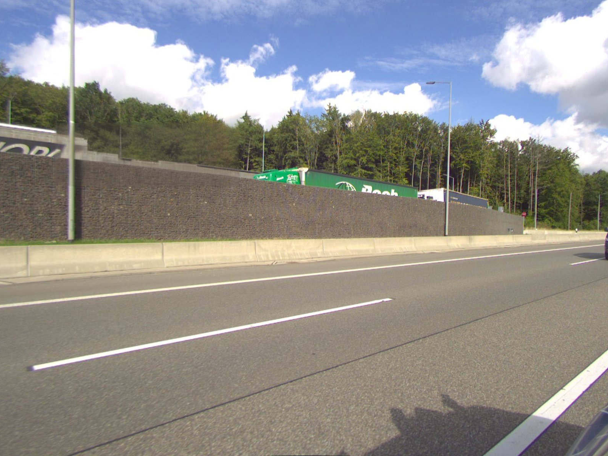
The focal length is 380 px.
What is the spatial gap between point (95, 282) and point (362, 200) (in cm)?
1714

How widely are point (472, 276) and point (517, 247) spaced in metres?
17.7

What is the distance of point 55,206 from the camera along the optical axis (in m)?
13.6

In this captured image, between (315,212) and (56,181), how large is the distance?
40.3 feet

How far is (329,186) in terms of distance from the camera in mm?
26907

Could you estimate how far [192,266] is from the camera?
39.9 feet

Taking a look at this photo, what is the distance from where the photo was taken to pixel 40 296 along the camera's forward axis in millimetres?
7617

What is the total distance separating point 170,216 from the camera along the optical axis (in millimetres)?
16138

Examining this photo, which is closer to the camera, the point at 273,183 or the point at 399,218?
the point at 273,183

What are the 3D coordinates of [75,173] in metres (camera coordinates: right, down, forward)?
(-8.27, -1.91, 13.78)

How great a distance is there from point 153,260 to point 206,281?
3279 millimetres

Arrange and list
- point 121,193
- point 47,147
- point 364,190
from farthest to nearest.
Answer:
point 364,190 → point 47,147 → point 121,193

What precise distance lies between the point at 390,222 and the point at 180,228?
14625 mm

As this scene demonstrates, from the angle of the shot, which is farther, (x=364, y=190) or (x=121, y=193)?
(x=364, y=190)

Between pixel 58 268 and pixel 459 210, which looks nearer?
pixel 58 268

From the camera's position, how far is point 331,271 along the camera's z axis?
39.2 ft

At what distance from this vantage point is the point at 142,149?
60.4 feet

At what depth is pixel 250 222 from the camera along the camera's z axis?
18699 millimetres

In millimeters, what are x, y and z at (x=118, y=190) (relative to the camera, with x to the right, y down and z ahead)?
(-7246, -1397, 14874)

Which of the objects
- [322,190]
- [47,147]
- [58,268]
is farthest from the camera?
[322,190]

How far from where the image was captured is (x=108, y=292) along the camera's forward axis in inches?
317

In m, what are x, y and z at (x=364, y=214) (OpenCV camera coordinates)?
(3.87, -0.85, 23.98)

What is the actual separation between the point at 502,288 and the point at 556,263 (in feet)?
26.4
